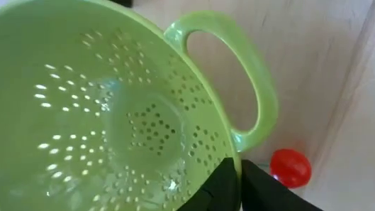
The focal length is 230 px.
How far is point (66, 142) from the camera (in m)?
0.150
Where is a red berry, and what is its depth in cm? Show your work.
Pixel: (290, 167)
Opposite edges: (271, 158), (310, 178)
Size in pixels = √((310 - 271)² + (178 - 158)²) = 44 px
Actual size ≈ 2.5 cm
Distance from the camera = focal length × actual size / size in pixels = 230 × 2.5 / 44 = 13.1 cm
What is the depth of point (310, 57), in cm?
13.1
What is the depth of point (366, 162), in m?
0.137
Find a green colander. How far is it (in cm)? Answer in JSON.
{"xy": [108, 119], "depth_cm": 15.3}
